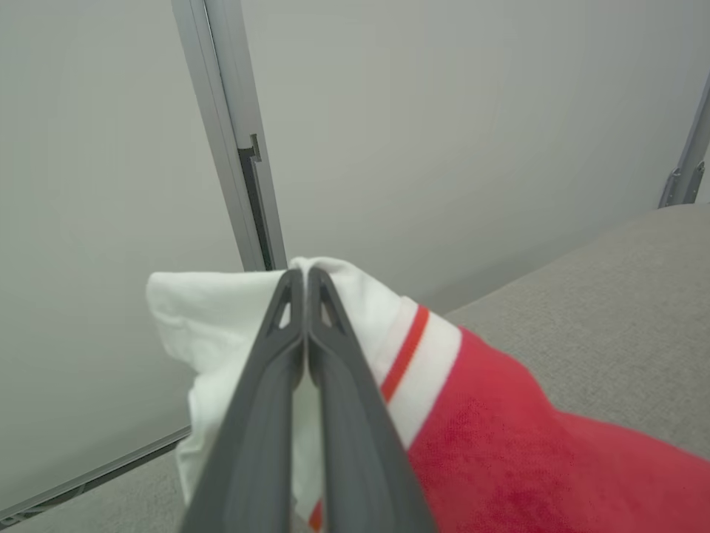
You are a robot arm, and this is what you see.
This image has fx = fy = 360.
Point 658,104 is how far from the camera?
around 29.8 in
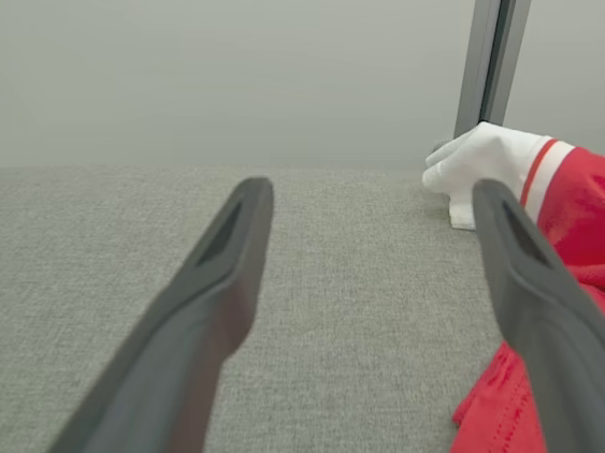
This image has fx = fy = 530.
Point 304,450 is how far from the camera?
around 8.3 in
